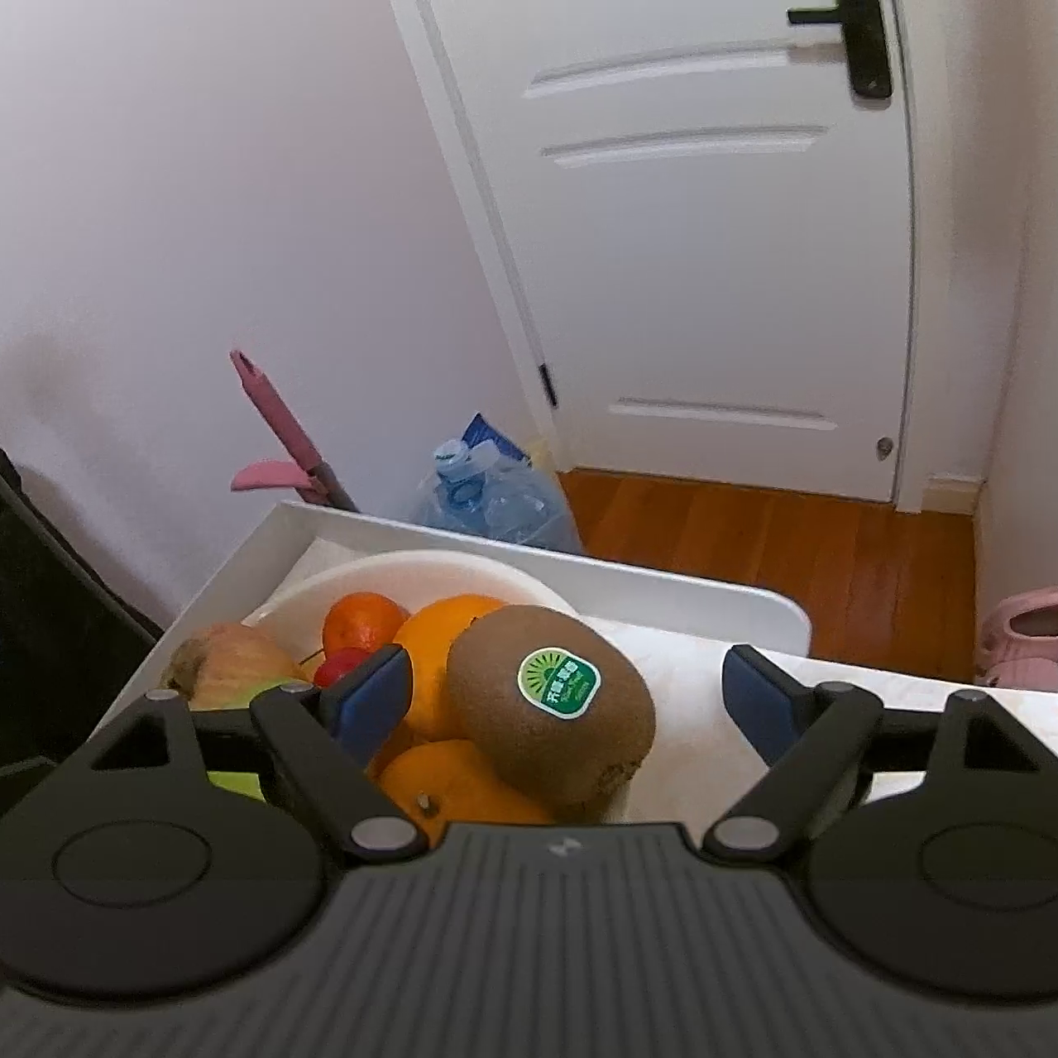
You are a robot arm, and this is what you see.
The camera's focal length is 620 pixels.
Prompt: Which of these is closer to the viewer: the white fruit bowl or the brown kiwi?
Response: brown kiwi

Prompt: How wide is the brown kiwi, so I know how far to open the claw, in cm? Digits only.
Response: 6.1

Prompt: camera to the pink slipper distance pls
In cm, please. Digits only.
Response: 45.7

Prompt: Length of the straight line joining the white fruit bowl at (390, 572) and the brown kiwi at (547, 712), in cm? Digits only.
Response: 12.9

